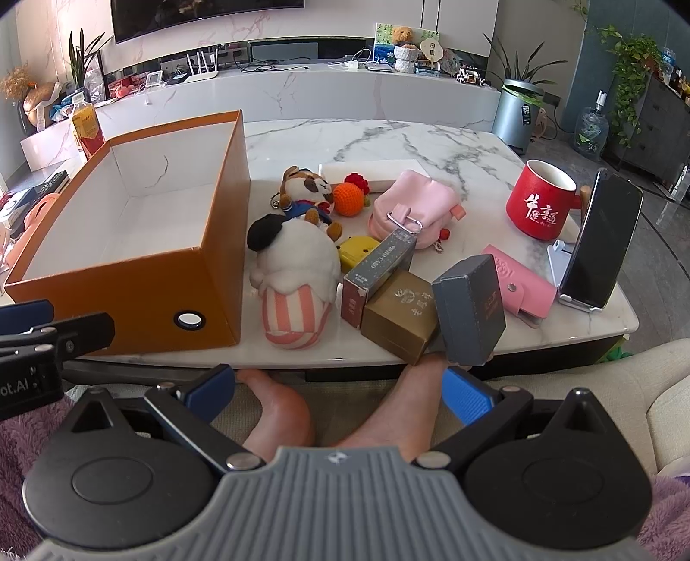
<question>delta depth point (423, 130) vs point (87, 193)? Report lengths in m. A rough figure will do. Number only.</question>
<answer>0.32</answer>
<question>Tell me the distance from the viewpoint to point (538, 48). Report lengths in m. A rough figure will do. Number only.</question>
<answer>1.36</answer>
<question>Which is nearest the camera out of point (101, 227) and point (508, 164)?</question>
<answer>point (101, 227)</answer>
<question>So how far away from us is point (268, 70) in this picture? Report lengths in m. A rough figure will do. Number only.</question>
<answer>1.48</answer>
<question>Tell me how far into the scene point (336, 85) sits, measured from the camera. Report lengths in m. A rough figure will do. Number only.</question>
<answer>1.52</answer>
